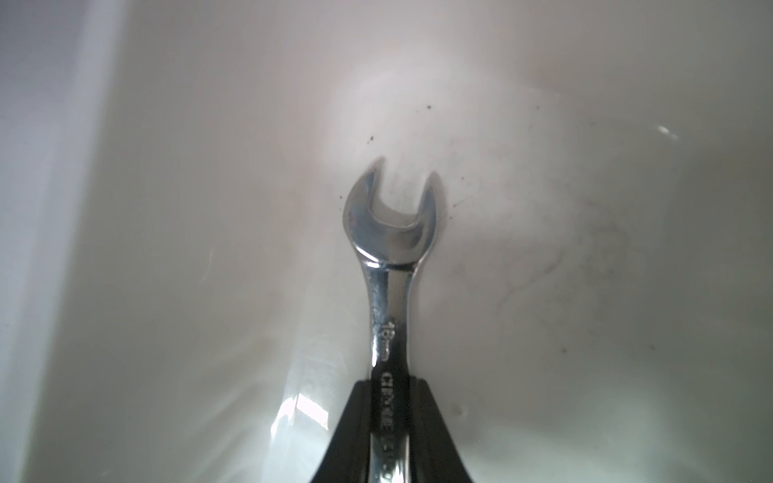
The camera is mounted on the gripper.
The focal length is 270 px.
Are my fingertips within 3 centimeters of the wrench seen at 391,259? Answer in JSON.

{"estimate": false}

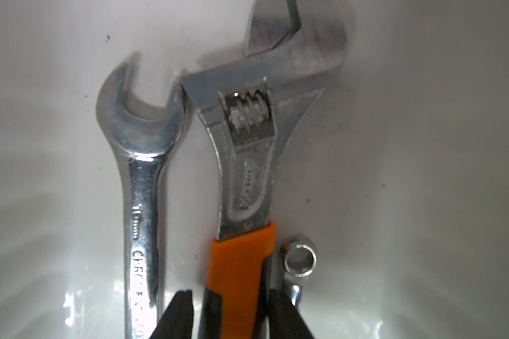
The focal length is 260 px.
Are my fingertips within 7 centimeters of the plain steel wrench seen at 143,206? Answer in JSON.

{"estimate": true}

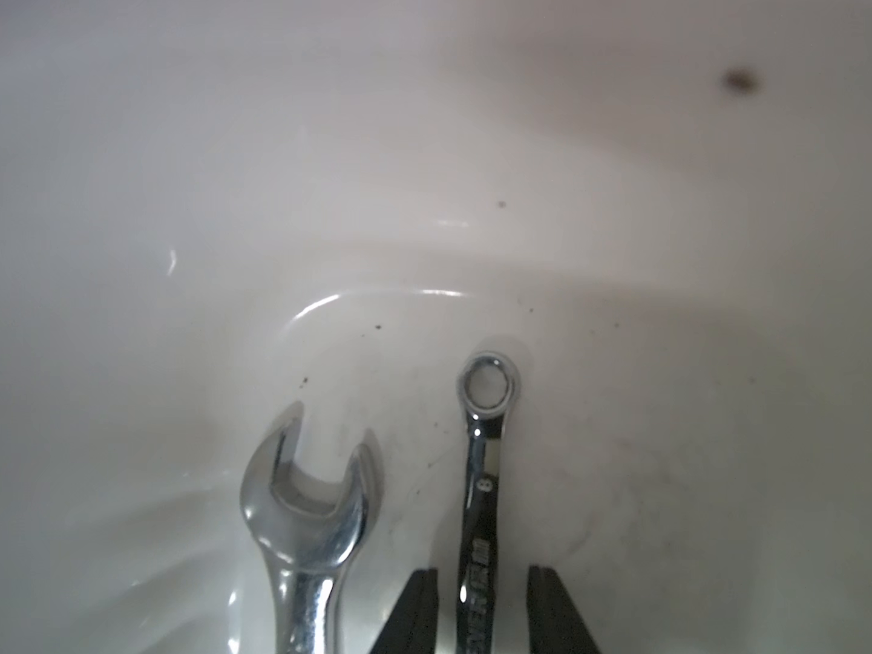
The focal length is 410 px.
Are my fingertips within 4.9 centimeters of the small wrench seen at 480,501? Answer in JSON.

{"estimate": true}

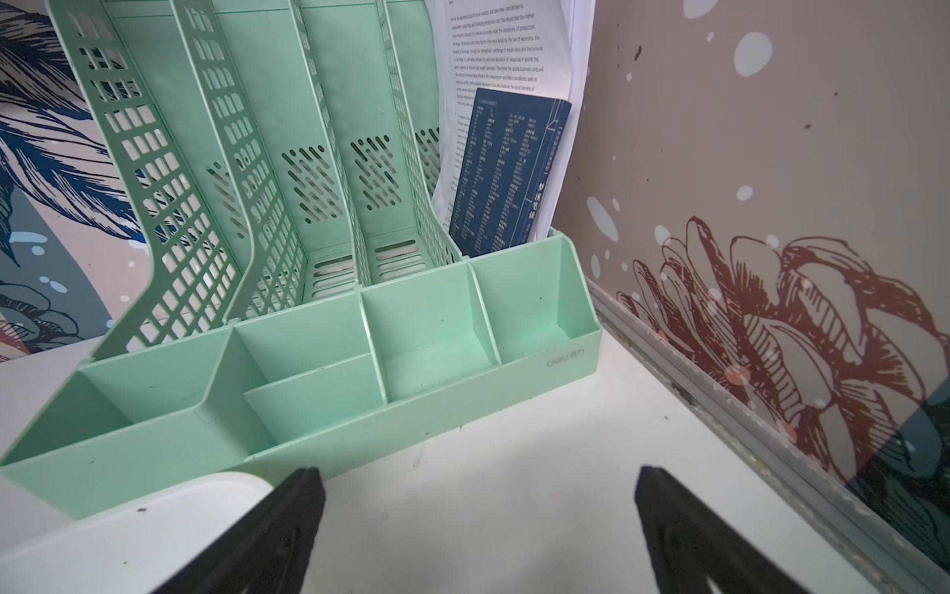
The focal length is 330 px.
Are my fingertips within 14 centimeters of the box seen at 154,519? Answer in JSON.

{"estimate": false}

